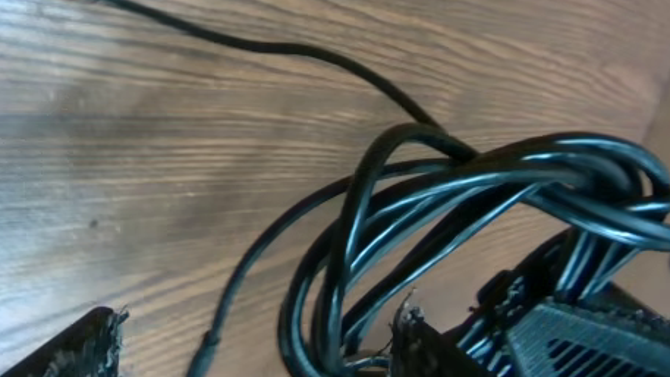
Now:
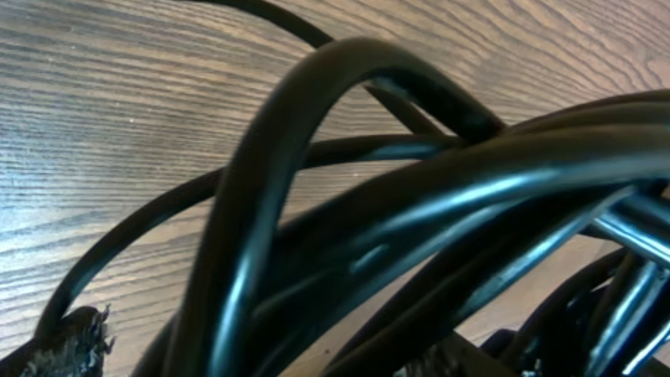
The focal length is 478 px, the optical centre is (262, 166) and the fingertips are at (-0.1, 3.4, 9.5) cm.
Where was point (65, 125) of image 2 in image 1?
[143, 206]
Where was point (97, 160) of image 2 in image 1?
[168, 229]
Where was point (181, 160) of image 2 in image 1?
[229, 219]
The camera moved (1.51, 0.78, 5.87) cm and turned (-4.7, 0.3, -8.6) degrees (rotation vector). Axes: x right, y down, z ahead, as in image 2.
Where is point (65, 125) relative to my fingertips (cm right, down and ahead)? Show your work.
Match in image 1: (143, 206)
Lens distortion: small
Without the rotation = (143, 206) rotated by (4.7, -0.3, 8.6) degrees = (139, 148)
Parallax in x = 139 − 65 = 74 px
Pixels from centre = 139 − 262 = -123 px
Depth = (focal length × move right − pixels from centre × move ahead) ÷ parallax = (478 × 1.51 − (-123) × 5.87) ÷ 74 = (721.78 − (-722.01)) ÷ 74 = 1443.79 ÷ 74 = 19.5 cm
Right of the camera = (x − centre x) × depth ÷ focal length = (65 − 262) × 19.5 ÷ 478 = -8.0 cm
Down from the camera = (y − centre y) × depth ÷ focal length = (125 − 166) × 19.5 ÷ 478 = -1.7 cm
From the fingertips = (right, down, depth) − fingertips = (-8.0, -1.7, 19.5) − (-0.1, 3.4, 9.5) = (-7.9, -5.1, 10.0) cm
Would closing now pinch that exact spot? no
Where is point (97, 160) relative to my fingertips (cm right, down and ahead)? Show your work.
Match in image 1: (168, 229)
Lens distortion: small
Without the rotation = (168, 229) rotated by (4.7, -0.3, 8.6) degrees = (161, 175)
Parallax in x = 161 − 97 = 64 px
Pixels from centre = 161 − 262 = -101 px
Depth = (focal length × move right − pixels from centre × move ahead) ÷ parallax = (478 × 1.51 − (-101) × 5.87) ÷ 64 = (721.78 − (-592.87)) ÷ 64 = 1314.65 ÷ 64 = 20.5 cm
Right of the camera = (x − centre x) × depth ÷ focal length = (97 − 262) × 20.5 ÷ 478 = -7.1 cm
Down from the camera = (y − centre y) × depth ÷ focal length = (160 − 166) × 20.5 ÷ 478 = -0.3 cm
From the fingertips = (right, down, depth) − fingertips = (-7.1, -0.3, 20.5) − (-0.1, 3.4, 9.5) = (-7.0, -3.7, 11.0) cm
Would closing now pinch that exact spot? no
